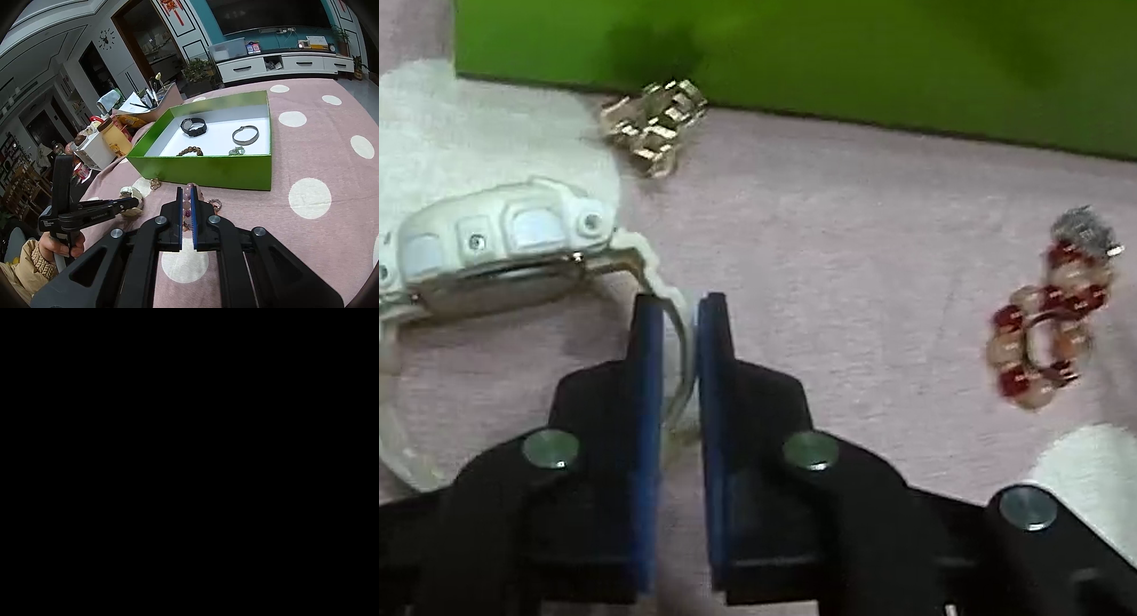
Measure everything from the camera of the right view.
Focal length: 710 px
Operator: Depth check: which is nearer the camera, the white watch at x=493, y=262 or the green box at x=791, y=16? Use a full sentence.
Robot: Looking at the white watch at x=493, y=262 and the green box at x=791, y=16, what sits nearer the lens is the white watch.
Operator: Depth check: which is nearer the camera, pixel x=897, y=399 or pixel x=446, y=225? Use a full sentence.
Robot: Looking at pixel x=897, y=399 and pixel x=446, y=225, what sits nearer the lens is pixel x=446, y=225.
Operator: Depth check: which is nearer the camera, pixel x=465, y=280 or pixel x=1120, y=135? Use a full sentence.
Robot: Looking at pixel x=465, y=280 and pixel x=1120, y=135, what sits nearer the lens is pixel x=465, y=280.
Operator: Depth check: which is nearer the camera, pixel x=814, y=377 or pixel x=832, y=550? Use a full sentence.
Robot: Looking at pixel x=814, y=377 and pixel x=832, y=550, what sits nearer the lens is pixel x=832, y=550.
